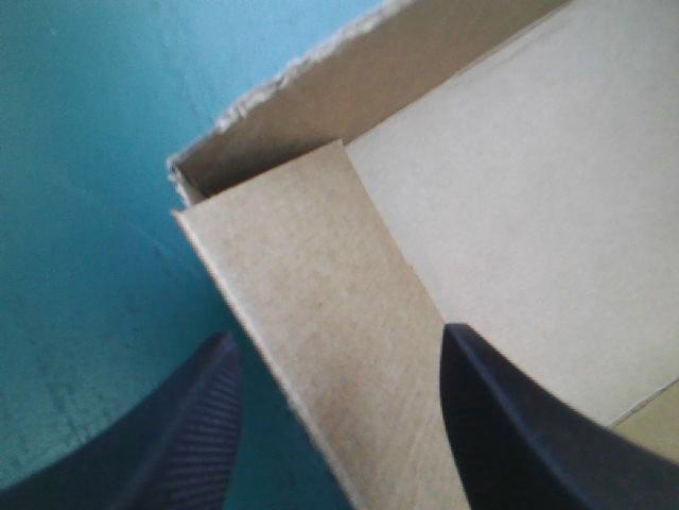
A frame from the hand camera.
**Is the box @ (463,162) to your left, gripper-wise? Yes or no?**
No

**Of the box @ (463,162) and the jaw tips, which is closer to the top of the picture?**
The box @ (463,162)

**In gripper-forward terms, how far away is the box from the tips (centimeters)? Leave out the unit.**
13.9

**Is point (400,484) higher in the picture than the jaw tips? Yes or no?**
No

